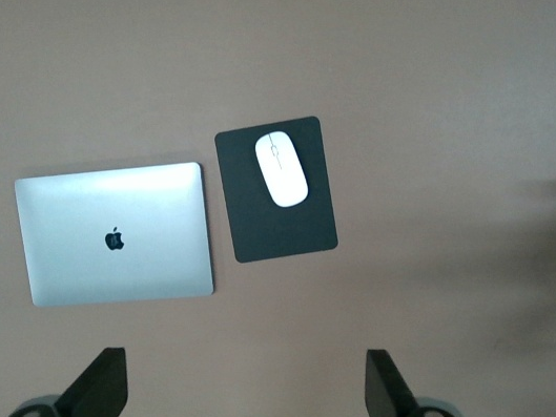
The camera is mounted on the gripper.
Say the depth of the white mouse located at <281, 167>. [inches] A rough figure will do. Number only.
24
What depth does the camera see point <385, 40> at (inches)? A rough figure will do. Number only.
24
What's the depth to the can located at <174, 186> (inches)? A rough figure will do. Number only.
No can visible.
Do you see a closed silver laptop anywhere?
Yes.
